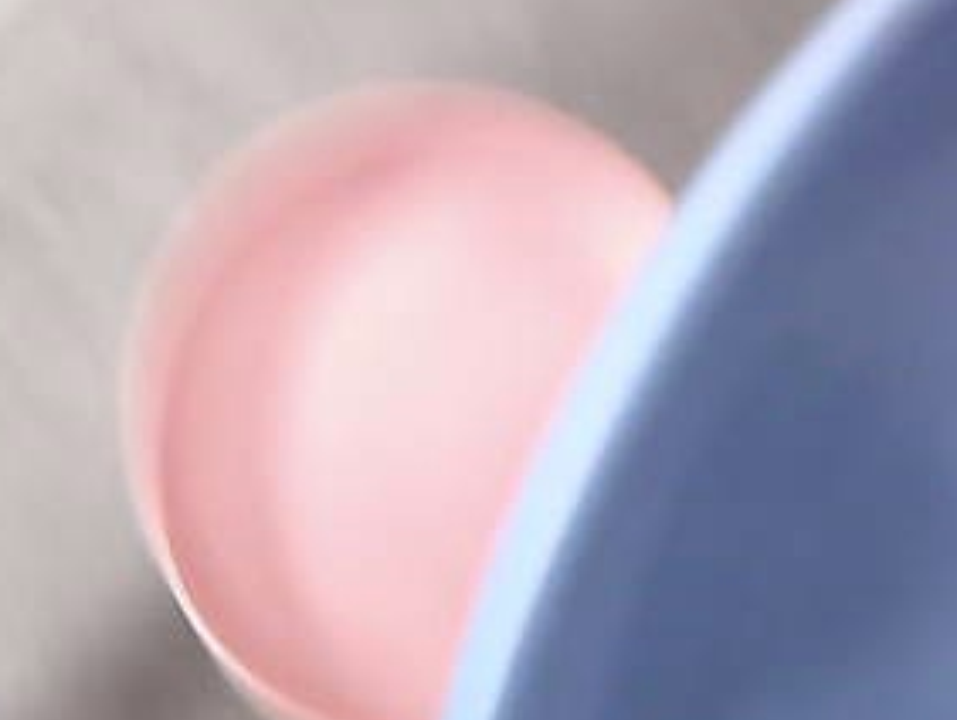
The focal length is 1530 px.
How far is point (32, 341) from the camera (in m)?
0.71
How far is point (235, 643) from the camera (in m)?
0.46
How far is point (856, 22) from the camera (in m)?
0.11
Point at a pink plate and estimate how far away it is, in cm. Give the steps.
Pixel: (381, 290)
Edges: (223, 663), (480, 89)
Size in pixels = √((480 - 223)² + (663 - 89)²) = 629 px
Real size ≈ 19.0 cm
Distance from the camera = focal length · real size / size in pixels = 1530 · 19.0 / 629 = 46.2 cm
